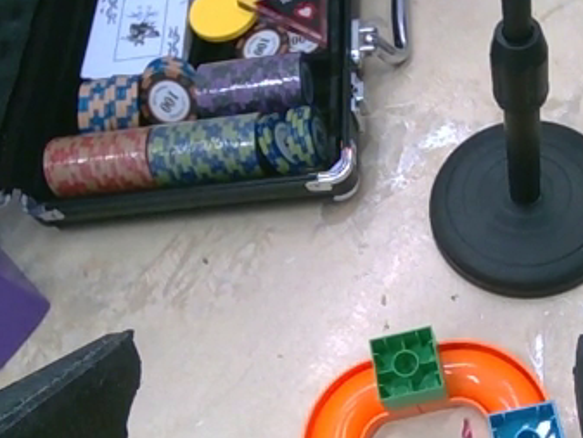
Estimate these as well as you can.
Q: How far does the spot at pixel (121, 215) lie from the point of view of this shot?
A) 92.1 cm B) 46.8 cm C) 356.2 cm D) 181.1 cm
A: B)
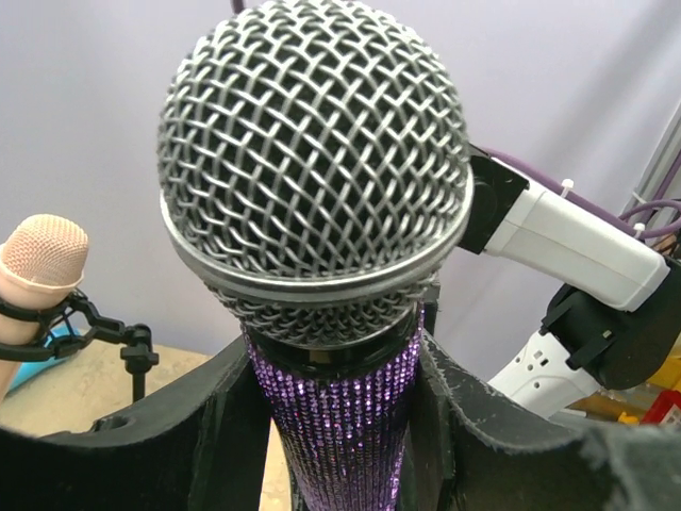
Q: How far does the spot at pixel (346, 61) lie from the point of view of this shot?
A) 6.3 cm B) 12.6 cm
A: A)
